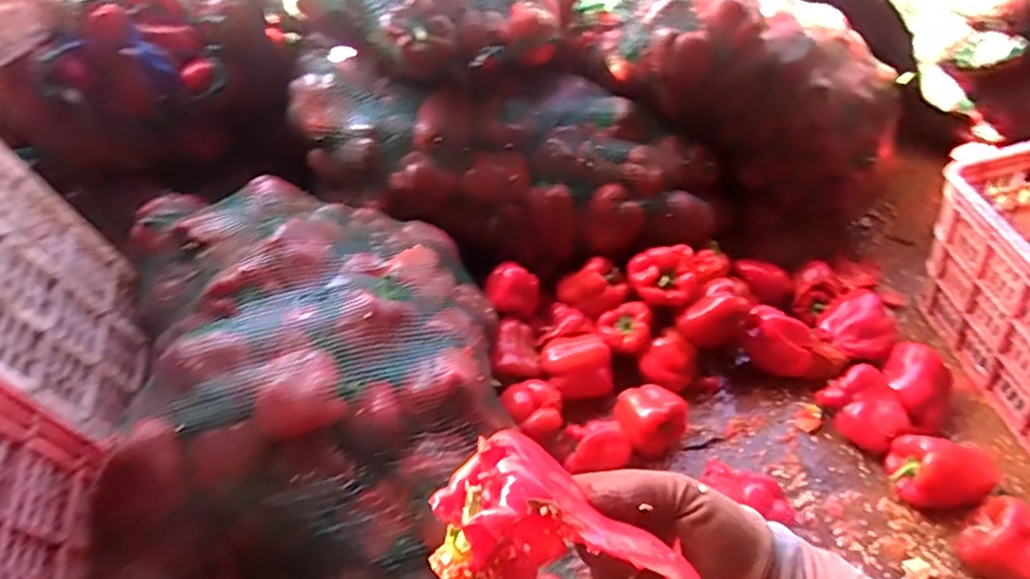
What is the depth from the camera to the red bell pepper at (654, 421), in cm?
85.7
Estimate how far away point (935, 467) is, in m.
0.770
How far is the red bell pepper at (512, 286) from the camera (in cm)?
93.6
